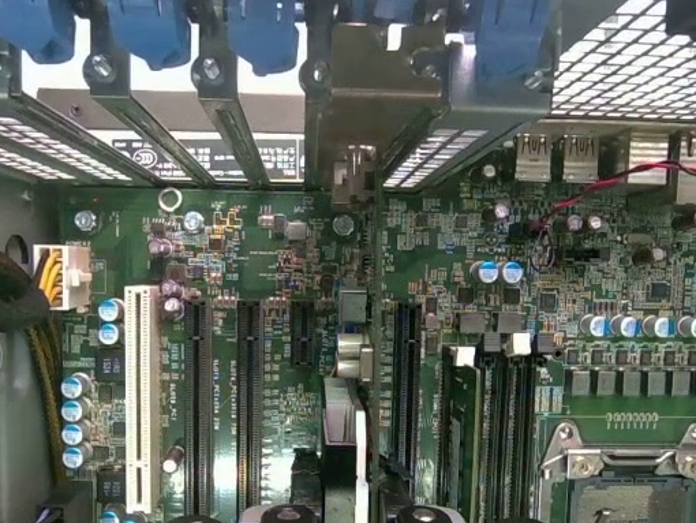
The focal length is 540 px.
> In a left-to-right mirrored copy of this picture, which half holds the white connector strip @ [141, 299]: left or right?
right
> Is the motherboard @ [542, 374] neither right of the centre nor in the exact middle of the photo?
no
